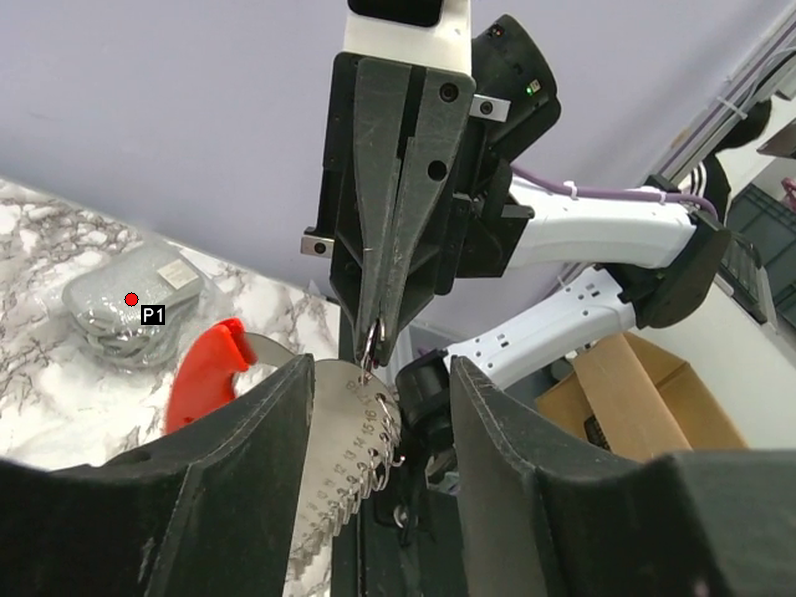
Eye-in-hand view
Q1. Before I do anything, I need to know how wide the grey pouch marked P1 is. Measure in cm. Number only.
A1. 14.6

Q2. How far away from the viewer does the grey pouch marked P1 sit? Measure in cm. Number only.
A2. 49.9

